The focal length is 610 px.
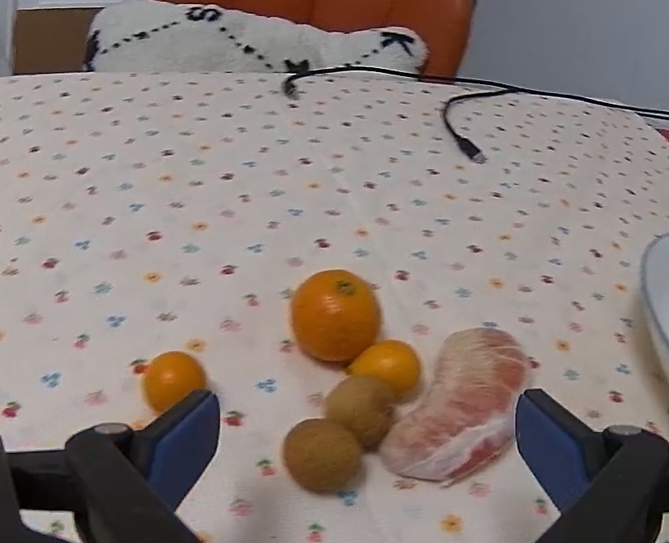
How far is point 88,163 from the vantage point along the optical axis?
0.344m

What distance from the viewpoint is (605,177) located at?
0.459 m

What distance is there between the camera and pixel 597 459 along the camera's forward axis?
0.326 ft

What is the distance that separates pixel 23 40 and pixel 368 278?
149.1 cm

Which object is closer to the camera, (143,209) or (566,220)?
(143,209)

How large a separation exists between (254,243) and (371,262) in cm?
6.2

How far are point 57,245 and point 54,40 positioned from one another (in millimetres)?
1397

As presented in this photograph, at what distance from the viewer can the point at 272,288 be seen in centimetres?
28.7

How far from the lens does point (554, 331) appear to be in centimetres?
29.6

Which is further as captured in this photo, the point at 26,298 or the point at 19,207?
the point at 19,207

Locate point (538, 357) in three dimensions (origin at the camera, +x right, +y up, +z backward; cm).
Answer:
(9.8, -4.2, -27.9)

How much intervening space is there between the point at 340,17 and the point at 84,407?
79.4cm

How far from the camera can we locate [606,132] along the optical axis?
1.757 feet

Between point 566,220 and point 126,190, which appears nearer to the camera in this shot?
point 126,190

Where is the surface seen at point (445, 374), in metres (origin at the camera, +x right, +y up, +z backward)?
(0.046, -0.044, -0.248)

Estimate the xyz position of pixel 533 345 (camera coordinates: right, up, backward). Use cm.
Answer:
(9.8, -3.7, -28.6)

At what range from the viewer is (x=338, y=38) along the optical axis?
80.6cm

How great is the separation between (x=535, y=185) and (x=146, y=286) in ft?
0.932

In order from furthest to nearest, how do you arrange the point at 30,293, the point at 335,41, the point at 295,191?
the point at 335,41
the point at 295,191
the point at 30,293

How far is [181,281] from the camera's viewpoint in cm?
27.9

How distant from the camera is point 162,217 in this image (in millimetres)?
314

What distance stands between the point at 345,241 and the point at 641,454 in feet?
0.815

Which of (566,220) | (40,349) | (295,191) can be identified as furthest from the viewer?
(566,220)
